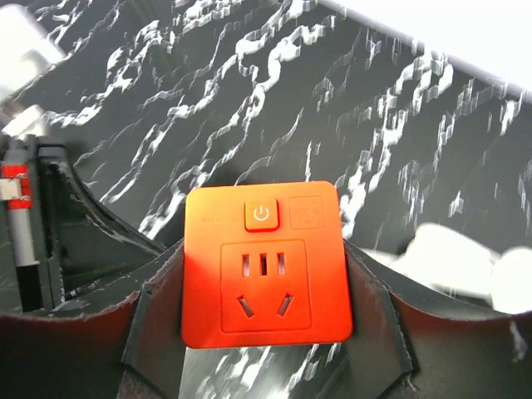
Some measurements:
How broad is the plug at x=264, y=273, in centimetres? 5.8 cm
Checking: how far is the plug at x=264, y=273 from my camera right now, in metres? 0.118 m
